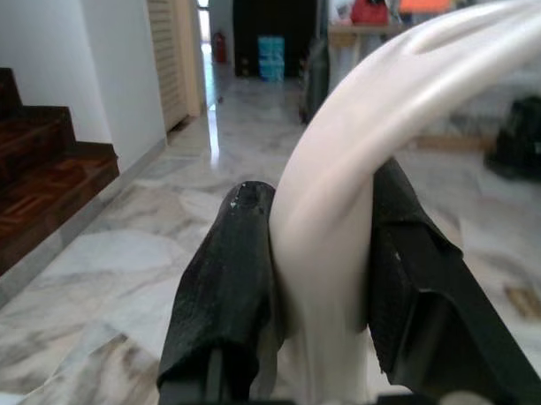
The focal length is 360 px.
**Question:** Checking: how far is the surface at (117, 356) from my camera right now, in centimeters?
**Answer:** 94.1

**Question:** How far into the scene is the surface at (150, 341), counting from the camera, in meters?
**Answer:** 0.981

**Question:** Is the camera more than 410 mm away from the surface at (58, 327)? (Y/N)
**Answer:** Y

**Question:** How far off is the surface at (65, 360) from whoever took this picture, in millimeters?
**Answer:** 931

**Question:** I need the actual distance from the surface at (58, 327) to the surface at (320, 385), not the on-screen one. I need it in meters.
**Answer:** 1.161

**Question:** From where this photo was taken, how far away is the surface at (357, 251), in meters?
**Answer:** 0.065

